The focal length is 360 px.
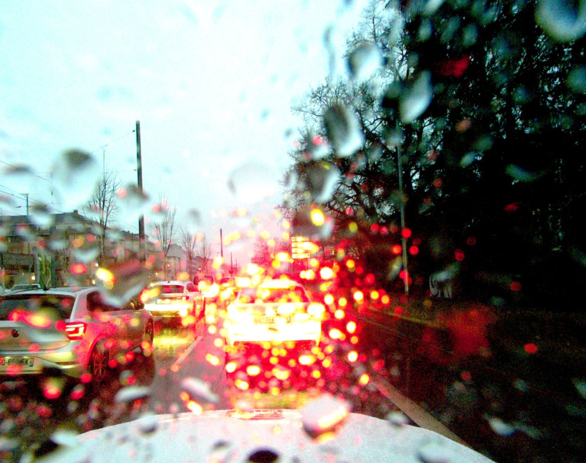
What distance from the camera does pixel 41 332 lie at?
4141 millimetres

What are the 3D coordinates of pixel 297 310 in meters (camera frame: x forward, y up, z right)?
(6.17, -1.37, 0.05)

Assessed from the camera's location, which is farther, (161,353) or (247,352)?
(161,353)

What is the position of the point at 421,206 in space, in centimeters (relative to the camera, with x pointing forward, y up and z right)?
(1422, 87, 470)

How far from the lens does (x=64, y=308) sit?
4318 mm

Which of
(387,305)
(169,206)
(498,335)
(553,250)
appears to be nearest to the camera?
(498,335)

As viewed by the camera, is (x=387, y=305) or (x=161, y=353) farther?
(x=387, y=305)

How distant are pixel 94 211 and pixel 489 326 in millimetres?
13349

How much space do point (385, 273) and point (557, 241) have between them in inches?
393

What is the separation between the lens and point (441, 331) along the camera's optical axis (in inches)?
358

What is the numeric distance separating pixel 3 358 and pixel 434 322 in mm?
9077

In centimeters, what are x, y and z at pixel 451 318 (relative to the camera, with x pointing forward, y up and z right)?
(862, -204, 363)

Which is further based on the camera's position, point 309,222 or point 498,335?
point 309,222

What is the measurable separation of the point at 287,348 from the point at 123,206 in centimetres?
1128

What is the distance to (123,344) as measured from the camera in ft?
18.1

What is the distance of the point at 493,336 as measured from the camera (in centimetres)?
718

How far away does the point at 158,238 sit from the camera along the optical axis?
78.1 ft

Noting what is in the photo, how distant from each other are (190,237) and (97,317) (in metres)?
30.0

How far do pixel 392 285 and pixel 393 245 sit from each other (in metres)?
2.28

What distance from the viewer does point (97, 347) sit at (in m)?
4.66

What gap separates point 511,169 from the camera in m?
7.87

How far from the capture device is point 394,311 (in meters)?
11.9

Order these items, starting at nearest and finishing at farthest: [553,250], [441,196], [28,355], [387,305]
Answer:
[28,355], [553,250], [441,196], [387,305]
